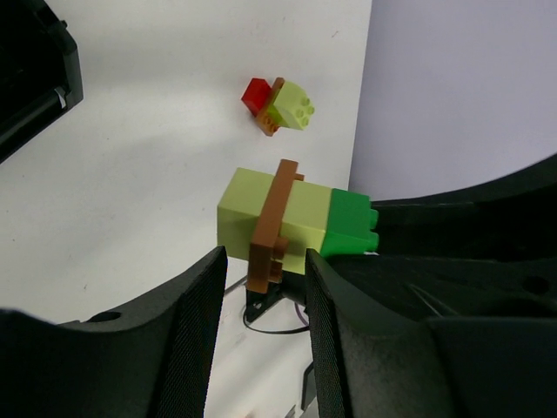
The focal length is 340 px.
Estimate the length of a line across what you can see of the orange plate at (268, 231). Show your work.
Physical size ~ 6.6 cm
Opposite edges: (258, 292), (288, 160)
Size in the image = sqrt((288 - 258)**2 + (292 - 160)**2) = 135 px
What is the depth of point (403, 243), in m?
0.184
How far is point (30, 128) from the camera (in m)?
0.202
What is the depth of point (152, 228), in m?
0.347
